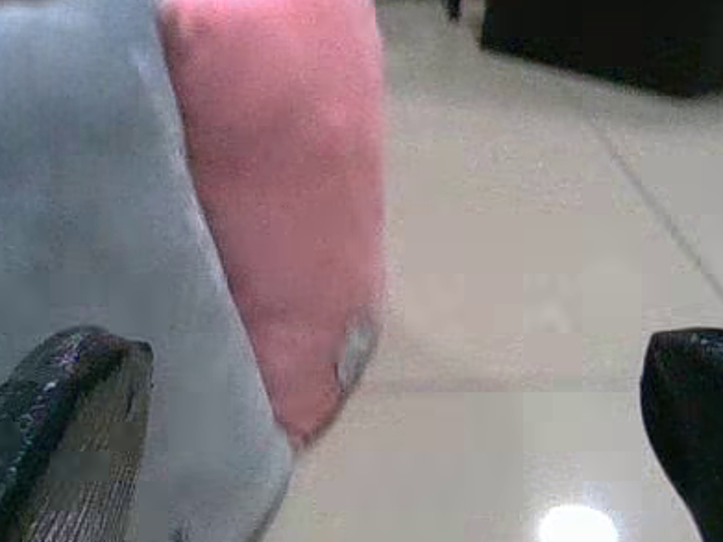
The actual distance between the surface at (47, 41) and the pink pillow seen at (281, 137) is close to 7.0 in.
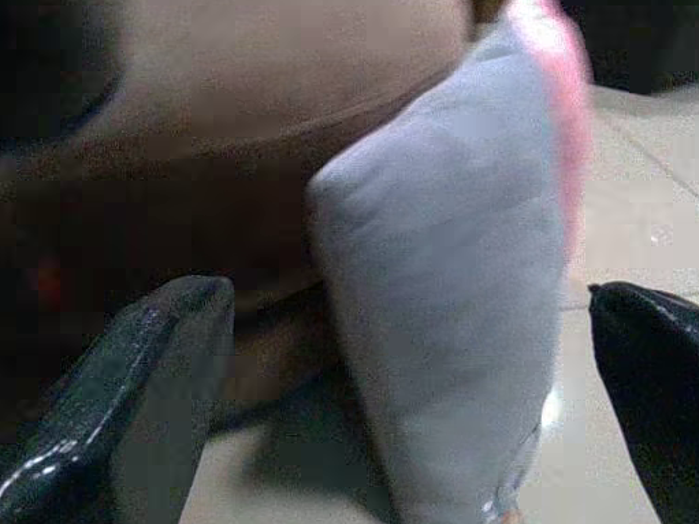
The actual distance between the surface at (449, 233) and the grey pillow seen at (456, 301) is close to 1.9 in.
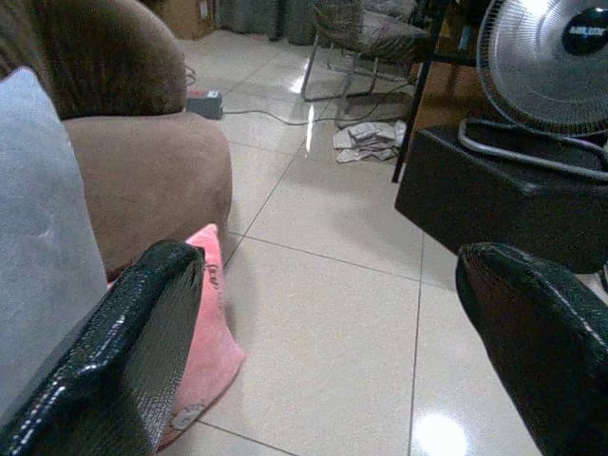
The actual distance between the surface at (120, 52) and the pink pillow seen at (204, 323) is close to 27.4 in.
